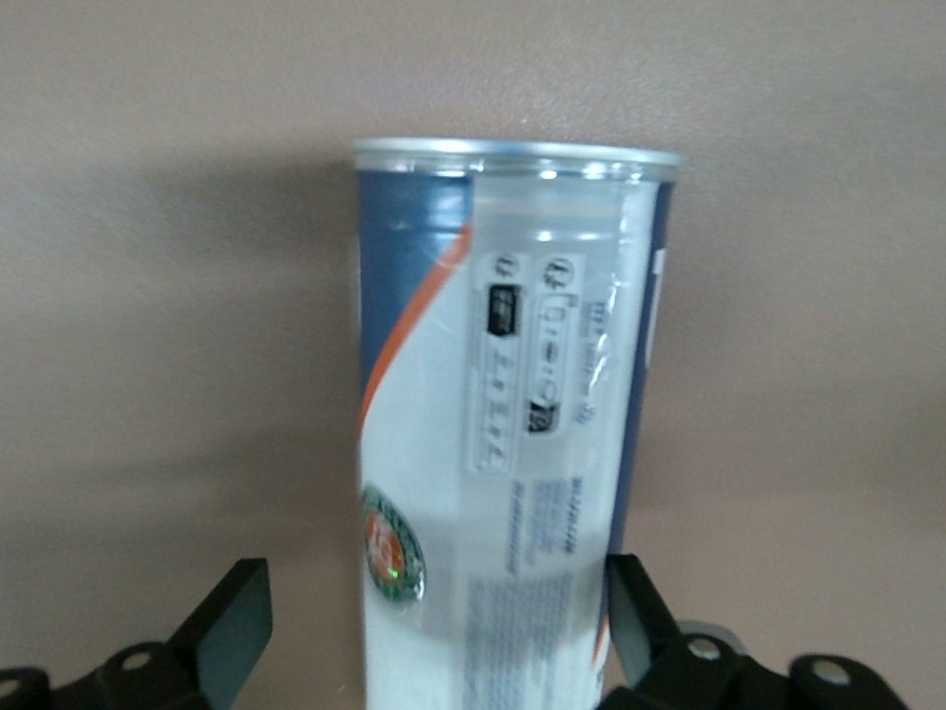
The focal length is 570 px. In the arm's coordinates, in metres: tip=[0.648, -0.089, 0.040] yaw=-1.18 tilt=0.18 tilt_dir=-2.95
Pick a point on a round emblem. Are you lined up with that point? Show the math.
Round emblem: at (392, 546)
Where the gripper would land: (439, 565)
Offset right in the image: about -0.009 m
Offset up in the image: about 0.019 m
Image right, in the arm's axes = (cos(yaw), sin(yaw)) = (cos(-1.18), sin(-1.18)) = (0.381, -0.925)
Image up, in the arm's axes = (-sin(yaw), cos(yaw)) = (0.925, 0.381)
Move = offset right * image right + offset up * image up = -0.009 * (0.381, -0.925) + 0.019 * (0.925, 0.381) = (0.014, 0.016) m
Goal = tip + move = (0.648, -0.089) + (0.014, 0.016) = (0.662, -0.073) m
Length of the move = sqrt(0.014^2 + 0.016^2) = 0.021 m
Lined up (within 0.02 m)? 0.021 >= 0.02, so no
